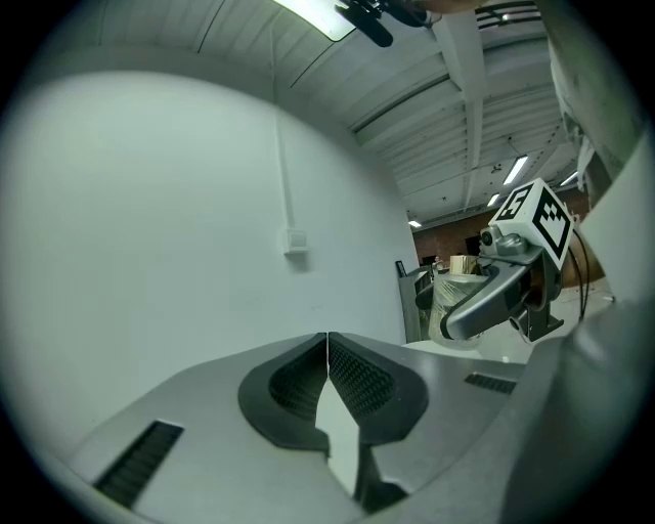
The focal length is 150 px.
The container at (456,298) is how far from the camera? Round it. 0.13 m.
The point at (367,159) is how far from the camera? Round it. 1.39 m.
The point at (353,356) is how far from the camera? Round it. 0.08 m.
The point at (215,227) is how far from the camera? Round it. 0.39 m.
